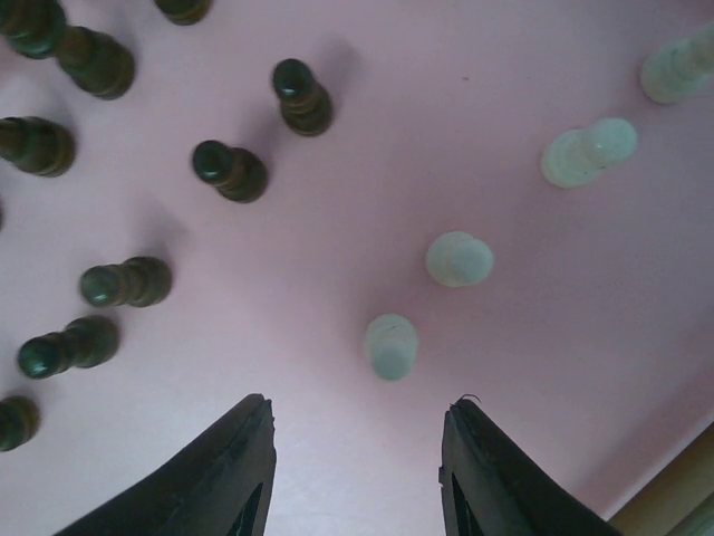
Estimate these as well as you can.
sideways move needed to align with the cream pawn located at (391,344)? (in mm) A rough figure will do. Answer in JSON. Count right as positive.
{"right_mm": 7}

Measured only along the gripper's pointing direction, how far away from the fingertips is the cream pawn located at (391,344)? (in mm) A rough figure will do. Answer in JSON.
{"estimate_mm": 18}

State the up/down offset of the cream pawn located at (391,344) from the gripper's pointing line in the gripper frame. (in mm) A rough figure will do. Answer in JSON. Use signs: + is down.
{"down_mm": -8}

